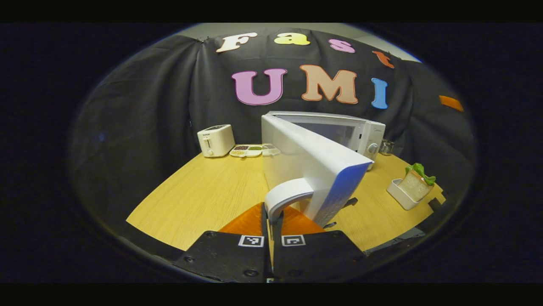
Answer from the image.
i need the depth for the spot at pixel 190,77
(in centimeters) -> 59.2
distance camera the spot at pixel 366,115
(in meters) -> 0.654
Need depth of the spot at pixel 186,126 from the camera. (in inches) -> 28.1
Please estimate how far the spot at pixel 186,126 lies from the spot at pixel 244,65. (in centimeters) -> 54.9
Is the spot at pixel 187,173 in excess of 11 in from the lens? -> Yes.
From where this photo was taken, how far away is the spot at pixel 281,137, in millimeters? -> 188
